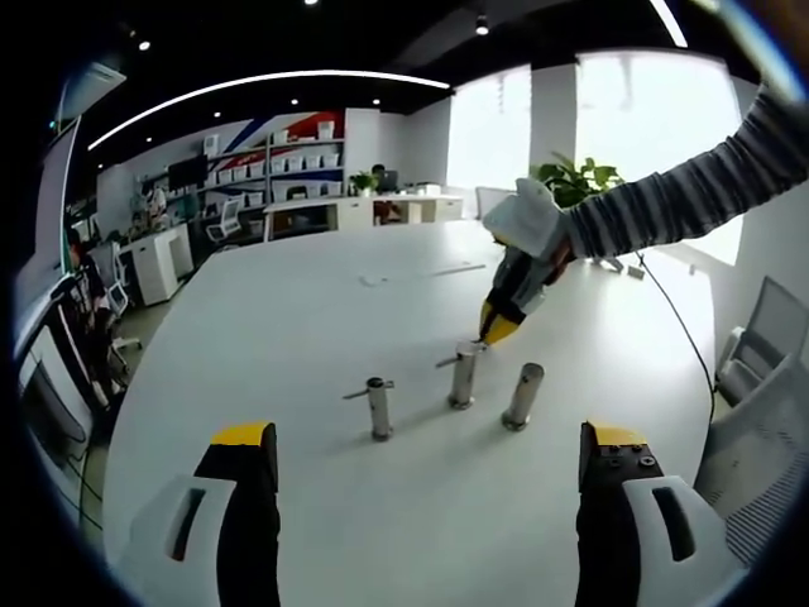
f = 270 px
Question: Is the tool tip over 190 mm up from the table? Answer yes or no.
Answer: No

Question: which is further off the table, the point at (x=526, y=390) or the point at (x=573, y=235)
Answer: point at (x=573, y=235)

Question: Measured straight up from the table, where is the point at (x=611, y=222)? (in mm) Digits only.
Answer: 180

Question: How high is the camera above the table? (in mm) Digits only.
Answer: 195

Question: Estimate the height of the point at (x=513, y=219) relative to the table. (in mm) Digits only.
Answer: 164

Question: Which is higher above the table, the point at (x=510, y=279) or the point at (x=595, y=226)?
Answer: point at (x=595, y=226)

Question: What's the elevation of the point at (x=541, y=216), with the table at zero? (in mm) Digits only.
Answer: 172

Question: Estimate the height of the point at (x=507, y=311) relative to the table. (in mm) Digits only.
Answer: 54

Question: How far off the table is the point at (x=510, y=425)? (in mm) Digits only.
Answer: 0

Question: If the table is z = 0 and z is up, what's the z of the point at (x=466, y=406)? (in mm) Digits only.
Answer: 0

